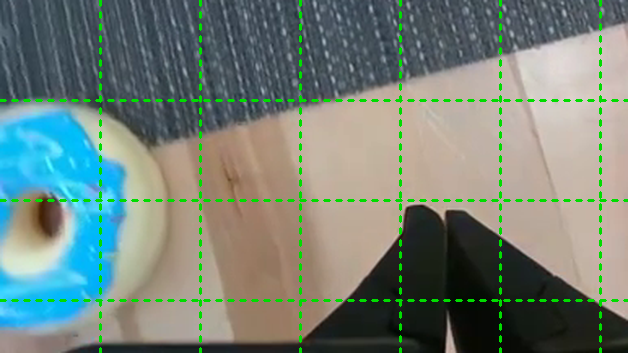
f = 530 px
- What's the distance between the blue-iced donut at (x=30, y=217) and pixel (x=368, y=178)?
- 11.8 cm
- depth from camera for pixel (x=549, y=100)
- 18.7 cm
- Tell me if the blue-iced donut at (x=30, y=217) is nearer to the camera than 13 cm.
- no
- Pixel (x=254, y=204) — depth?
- 20.7 cm
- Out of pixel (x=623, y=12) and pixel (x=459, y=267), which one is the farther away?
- pixel (x=623, y=12)
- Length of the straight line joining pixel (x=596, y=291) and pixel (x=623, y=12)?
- 10.5 cm
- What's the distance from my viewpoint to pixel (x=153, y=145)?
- 21.4 cm
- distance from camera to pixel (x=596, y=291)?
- 18.5 cm
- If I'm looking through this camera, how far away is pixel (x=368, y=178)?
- 19.9 cm
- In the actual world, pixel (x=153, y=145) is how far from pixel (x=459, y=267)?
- 15.6 cm
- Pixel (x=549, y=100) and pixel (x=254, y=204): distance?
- 11.7 cm
